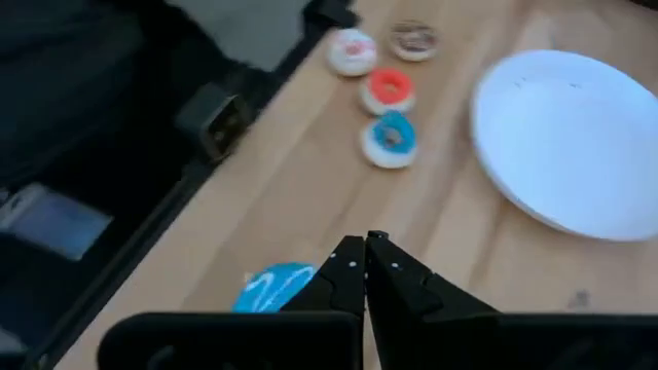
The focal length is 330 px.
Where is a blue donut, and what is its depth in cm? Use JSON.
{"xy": [394, 121], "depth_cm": 28.9}
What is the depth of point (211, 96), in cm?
24.4
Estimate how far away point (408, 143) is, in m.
0.284
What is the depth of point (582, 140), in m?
0.300
